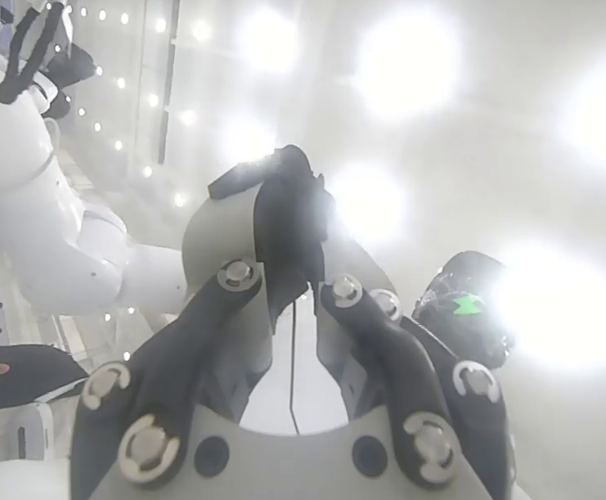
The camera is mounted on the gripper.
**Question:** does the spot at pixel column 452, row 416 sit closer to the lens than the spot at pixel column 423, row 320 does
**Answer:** yes

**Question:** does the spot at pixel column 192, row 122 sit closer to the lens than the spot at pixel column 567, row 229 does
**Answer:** no

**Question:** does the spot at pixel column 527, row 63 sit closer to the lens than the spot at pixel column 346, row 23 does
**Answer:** yes

